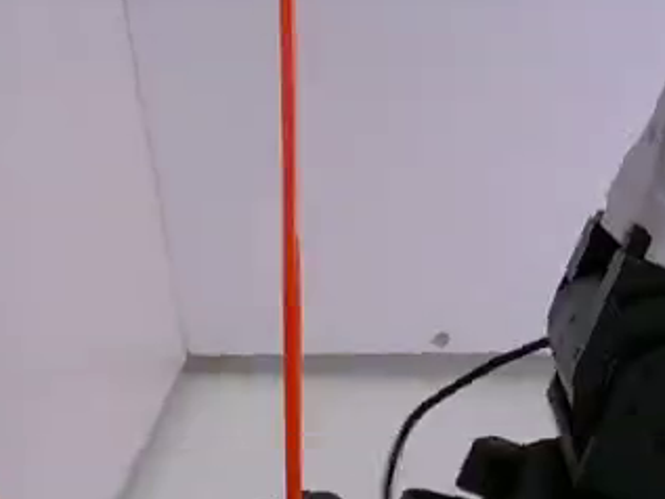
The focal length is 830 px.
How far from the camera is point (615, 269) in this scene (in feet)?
0.85

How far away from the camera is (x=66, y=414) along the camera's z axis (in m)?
0.66

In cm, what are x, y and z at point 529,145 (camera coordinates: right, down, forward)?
(19.7, -10.4, 83.7)

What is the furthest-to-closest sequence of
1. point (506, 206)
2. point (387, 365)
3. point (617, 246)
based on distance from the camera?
point (387, 365) > point (506, 206) > point (617, 246)

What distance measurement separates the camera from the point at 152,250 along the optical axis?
876 mm

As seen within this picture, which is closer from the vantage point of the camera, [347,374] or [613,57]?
[613,57]

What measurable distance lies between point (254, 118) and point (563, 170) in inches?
12.52

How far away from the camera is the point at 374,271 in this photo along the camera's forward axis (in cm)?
91.5

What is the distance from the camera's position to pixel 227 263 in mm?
922

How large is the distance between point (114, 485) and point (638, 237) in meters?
0.63

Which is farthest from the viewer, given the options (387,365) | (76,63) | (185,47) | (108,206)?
(387,365)

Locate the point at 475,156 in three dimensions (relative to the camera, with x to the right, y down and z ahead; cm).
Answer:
(14.4, -9.5, 84.5)

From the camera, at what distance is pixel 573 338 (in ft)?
0.91

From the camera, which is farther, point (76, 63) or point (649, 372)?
point (76, 63)

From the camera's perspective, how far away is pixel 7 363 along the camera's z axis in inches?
22.64

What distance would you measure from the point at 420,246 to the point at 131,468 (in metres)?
0.38

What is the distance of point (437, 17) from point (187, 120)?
0.27 m

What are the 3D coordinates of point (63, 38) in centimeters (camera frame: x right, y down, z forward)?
(-22.3, -17.5, 67.0)

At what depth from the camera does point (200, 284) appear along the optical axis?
0.94m

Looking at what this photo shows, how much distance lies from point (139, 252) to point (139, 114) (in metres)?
0.14

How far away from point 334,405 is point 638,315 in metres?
0.70

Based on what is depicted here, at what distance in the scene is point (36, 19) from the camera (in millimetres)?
625
